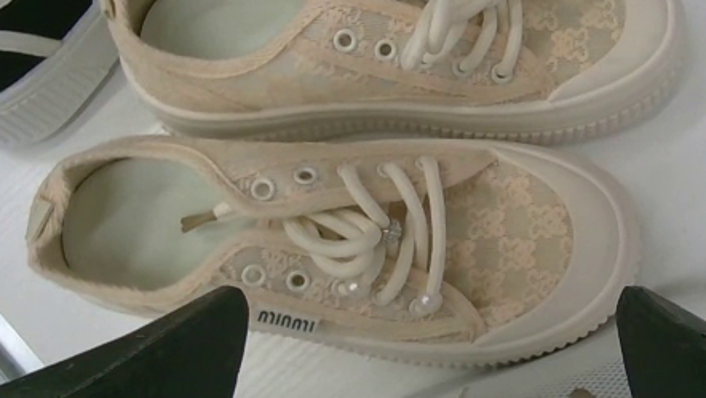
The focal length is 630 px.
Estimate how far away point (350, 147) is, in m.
0.24
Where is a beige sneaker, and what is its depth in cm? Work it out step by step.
Position in the image: (419, 251)
Opposite edges: (27, 239), (637, 257)
Size in the image = √((637 − 27)² + (257 − 239)²) = 610 px
Actual size ≈ 22.5 cm
Depth = focal length × actual size / size in the image = 630 × 22.5 / 610 = 23.2 cm
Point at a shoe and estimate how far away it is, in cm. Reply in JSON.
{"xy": [24, 48], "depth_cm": 26.2}
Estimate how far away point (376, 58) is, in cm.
23.5
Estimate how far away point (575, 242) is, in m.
0.24
